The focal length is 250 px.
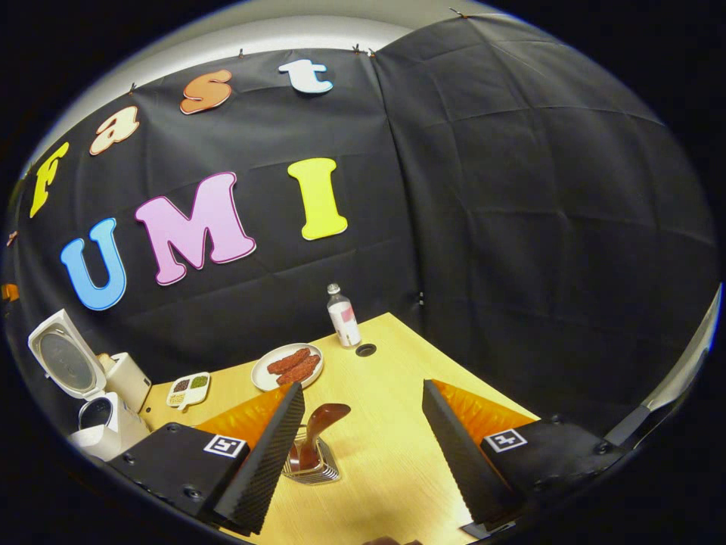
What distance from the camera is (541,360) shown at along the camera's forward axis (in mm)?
582

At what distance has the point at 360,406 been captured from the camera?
398 millimetres

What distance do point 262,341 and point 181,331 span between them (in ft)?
0.955

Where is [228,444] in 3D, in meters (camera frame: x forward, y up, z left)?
(0.056, -0.072, 0.050)

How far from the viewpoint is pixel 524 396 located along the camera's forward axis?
0.638 meters

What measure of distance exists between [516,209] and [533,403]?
2.542ft

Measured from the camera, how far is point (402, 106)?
736 mm

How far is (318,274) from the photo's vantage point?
806mm

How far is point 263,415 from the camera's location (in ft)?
0.301

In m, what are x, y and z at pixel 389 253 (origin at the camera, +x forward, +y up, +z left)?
(0.917, 0.083, -0.099)

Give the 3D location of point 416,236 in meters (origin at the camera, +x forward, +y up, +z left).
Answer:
(0.939, 0.162, -0.211)

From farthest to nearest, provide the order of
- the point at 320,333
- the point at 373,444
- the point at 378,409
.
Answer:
the point at 320,333, the point at 378,409, the point at 373,444

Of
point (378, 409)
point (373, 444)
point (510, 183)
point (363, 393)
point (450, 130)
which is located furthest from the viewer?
point (450, 130)

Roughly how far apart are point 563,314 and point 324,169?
0.917 m

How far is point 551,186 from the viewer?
1.490 feet

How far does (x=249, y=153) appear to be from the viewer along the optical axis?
63.3 centimetres

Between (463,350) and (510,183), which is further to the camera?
(463,350)

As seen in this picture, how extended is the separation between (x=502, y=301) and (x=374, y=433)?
0.592 meters

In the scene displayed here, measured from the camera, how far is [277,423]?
3.35 inches

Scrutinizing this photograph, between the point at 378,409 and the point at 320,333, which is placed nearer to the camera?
the point at 378,409

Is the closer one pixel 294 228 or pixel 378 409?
pixel 378 409

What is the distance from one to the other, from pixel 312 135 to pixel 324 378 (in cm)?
86.3

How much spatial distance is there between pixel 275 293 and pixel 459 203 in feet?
2.234
